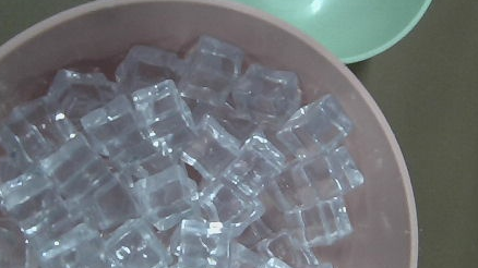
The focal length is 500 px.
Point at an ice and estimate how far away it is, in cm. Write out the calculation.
Location: (266, 94)
Edge pixels: (233, 86), (299, 102)
Apparent size = √((299 − 233)² + (102 − 86)²) = 68 px
Actual size ≈ 3.1 cm
Distance from the camera = focal length × actual size ÷ apparent size = 500 × 3.1 ÷ 68 = 22.8 cm
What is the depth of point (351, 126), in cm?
22.3
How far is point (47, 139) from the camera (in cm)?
21.3
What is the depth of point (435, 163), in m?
0.328
